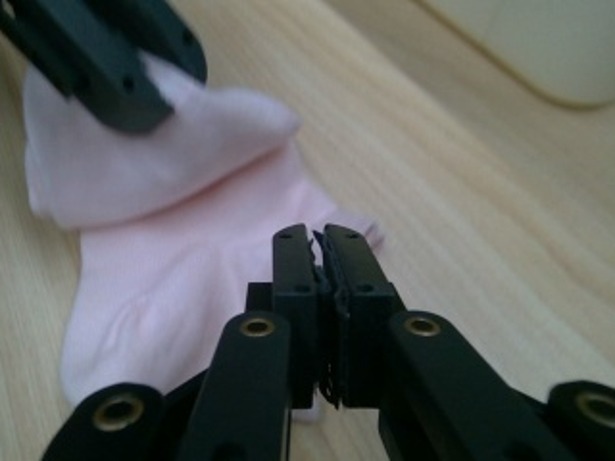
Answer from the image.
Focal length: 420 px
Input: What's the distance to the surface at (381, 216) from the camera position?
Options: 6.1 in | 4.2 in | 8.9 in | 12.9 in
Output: 6.1 in
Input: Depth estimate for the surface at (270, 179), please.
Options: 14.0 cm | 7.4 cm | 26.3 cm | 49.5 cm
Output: 14.0 cm
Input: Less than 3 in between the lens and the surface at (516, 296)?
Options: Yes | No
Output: No
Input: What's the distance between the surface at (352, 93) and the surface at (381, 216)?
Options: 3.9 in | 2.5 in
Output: 2.5 in
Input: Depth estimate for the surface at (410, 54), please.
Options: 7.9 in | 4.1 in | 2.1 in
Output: 7.9 in
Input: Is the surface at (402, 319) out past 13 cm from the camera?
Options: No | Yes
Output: No
